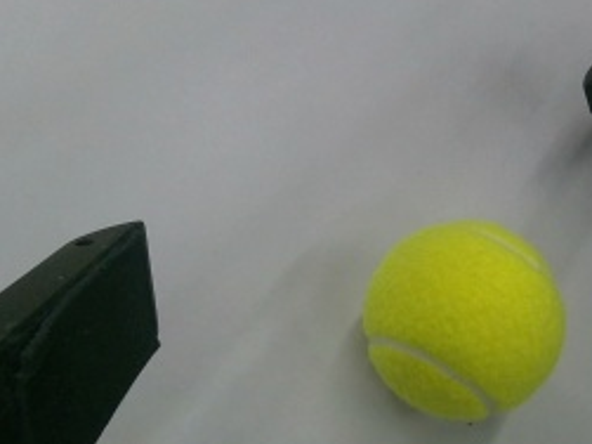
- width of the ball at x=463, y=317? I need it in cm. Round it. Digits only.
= 6
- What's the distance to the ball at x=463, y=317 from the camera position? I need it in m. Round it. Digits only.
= 0.14
